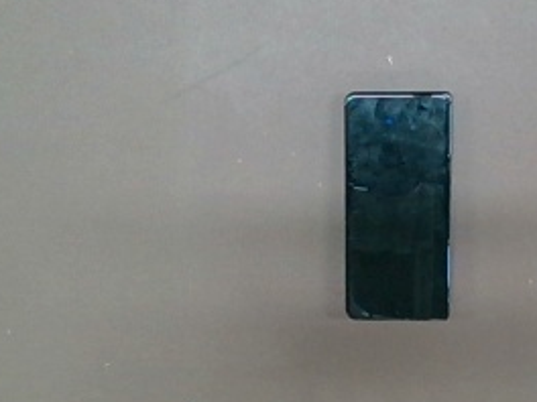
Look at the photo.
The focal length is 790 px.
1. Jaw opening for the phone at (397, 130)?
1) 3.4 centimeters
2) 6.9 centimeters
2
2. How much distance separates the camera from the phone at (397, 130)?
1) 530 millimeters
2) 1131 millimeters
1
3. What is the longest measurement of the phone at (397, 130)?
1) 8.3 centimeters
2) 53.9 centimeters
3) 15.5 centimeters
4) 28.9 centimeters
3
